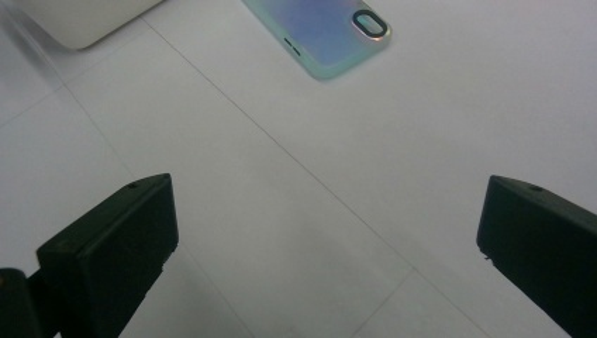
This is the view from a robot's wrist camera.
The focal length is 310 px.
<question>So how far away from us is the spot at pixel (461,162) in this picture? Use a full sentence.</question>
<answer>The distance from the camera to the spot at pixel (461,162) is 20.0cm.</answer>
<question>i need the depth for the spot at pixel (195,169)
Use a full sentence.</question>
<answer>The spot at pixel (195,169) lies at roughly 21.9cm from the camera.</answer>
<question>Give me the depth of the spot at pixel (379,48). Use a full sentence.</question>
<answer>From where the picture was taken, the spot at pixel (379,48) is about 24.8cm away.</answer>
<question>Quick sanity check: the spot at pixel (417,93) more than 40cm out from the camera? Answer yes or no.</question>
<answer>no</answer>
